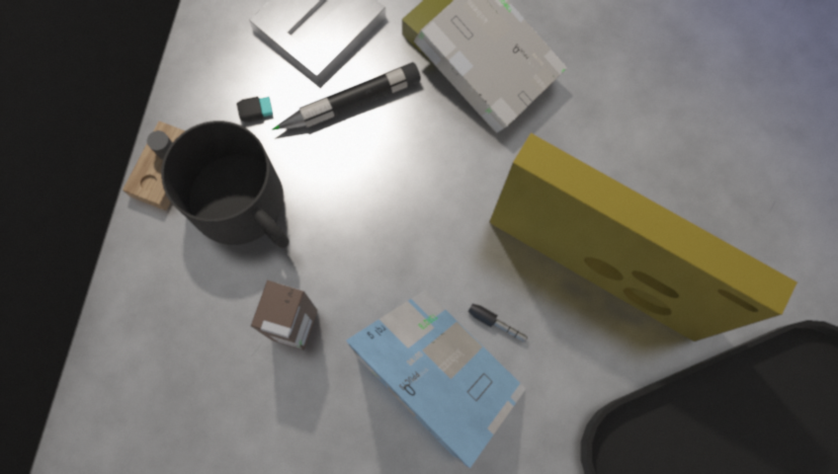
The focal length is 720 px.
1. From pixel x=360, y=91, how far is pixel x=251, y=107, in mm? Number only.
97
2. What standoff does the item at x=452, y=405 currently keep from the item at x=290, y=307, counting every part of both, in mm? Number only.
43
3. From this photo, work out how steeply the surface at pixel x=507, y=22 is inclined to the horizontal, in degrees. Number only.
16
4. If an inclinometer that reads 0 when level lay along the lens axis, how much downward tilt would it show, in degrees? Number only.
75
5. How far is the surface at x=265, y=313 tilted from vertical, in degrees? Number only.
90
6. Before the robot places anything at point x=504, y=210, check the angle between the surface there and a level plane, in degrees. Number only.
90
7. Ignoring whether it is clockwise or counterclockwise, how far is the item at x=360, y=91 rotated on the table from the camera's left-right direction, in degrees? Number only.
24
